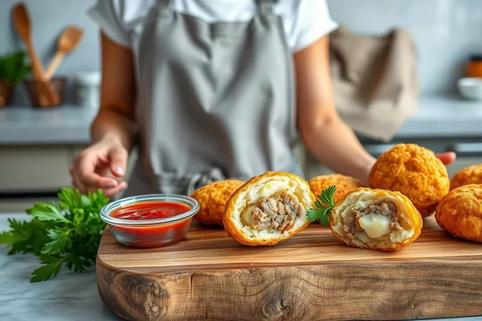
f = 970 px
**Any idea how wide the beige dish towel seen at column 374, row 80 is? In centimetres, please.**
approx. 29 cm

